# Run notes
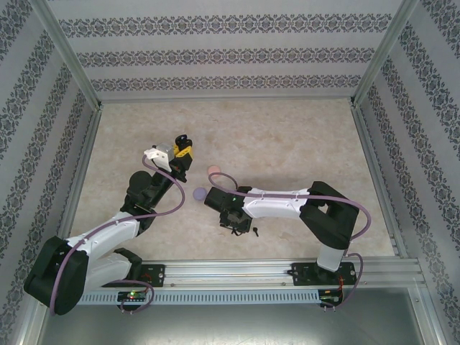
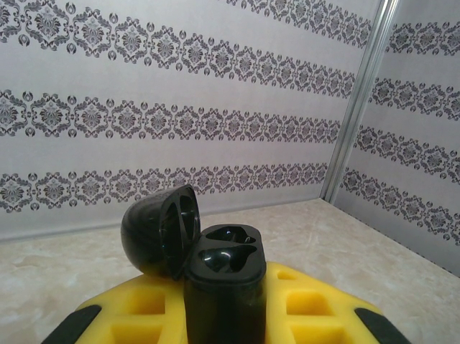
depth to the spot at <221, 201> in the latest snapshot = 71cm
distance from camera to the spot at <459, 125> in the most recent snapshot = 63cm
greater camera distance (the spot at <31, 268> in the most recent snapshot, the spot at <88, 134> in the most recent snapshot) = the spot at <88, 134> in the most recent snapshot
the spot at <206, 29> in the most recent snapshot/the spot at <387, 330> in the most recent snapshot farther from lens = the spot at <206, 29> in the most recent snapshot
